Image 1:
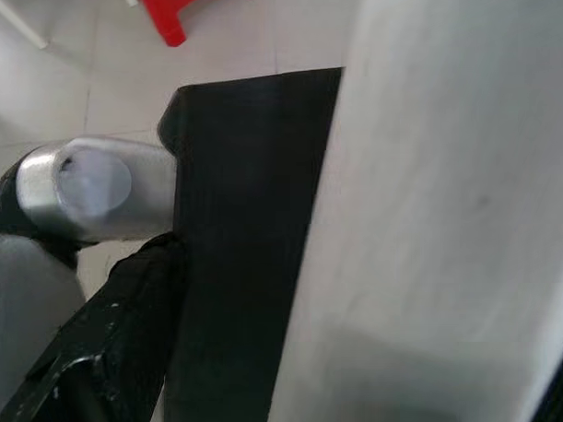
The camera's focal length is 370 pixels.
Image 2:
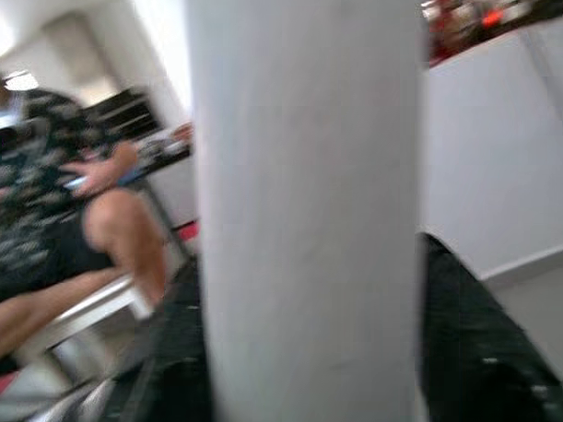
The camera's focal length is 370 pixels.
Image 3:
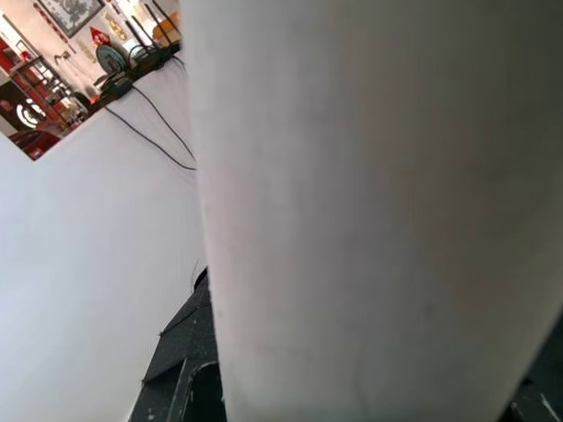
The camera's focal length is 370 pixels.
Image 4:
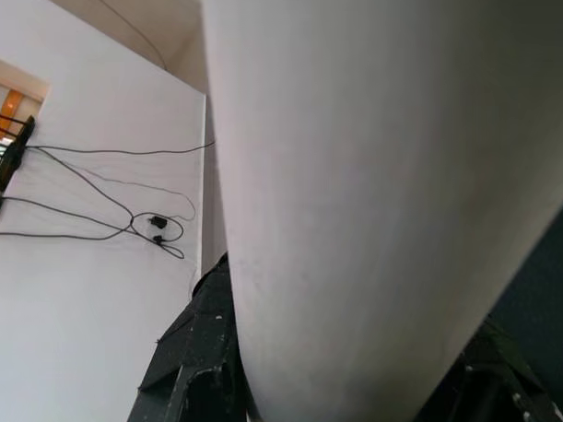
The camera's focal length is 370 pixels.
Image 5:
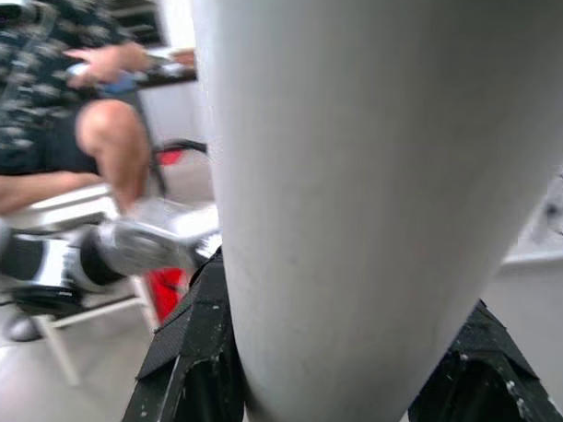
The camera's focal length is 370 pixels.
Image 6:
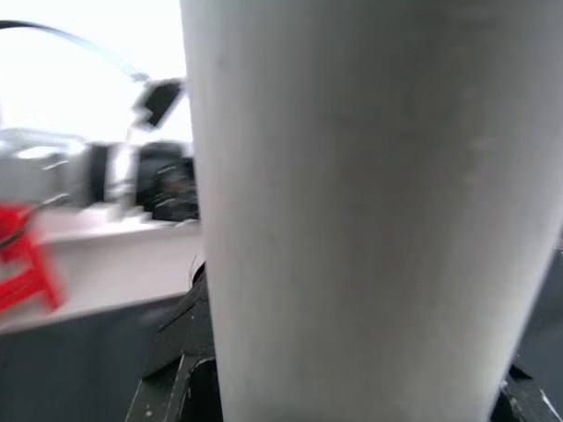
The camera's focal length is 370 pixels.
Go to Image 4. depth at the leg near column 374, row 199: 4.9 centimetres
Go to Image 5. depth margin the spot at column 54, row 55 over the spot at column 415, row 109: 104.1 centimetres
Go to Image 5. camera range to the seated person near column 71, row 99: 110.2 centimetres
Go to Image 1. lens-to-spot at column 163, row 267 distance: 8.3 centimetres
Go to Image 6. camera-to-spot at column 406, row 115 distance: 4.0 centimetres
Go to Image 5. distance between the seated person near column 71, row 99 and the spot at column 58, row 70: 8.8 centimetres
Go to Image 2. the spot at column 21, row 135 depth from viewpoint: 107.9 centimetres
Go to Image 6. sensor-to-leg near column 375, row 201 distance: 4.3 centimetres
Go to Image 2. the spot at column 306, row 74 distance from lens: 6.1 centimetres
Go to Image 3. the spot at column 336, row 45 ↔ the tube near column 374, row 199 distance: 2.0 centimetres
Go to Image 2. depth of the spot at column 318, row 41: 6.1 centimetres
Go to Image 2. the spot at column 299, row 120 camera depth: 6.2 centimetres
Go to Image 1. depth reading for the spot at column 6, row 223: 25.6 centimetres
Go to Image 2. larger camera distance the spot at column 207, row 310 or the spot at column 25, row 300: The spot at column 25, row 300
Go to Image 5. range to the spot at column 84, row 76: 110.5 centimetres
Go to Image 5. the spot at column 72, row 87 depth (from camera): 110.5 centimetres
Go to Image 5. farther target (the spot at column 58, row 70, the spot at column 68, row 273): The spot at column 58, row 70
